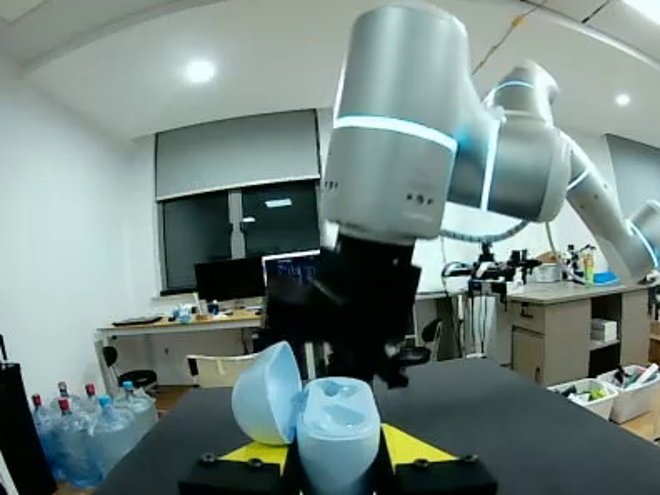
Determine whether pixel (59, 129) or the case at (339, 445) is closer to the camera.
the case at (339, 445)
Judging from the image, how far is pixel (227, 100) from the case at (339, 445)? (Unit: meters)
3.02 m
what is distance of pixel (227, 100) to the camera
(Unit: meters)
2.68 m
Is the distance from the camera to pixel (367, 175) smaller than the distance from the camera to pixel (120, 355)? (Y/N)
Y
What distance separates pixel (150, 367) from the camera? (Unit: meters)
2.76 m
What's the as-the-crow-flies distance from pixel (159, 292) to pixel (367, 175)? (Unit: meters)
3.19 m
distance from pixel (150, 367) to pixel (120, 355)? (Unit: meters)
0.33 m
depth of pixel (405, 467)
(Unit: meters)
0.08 m
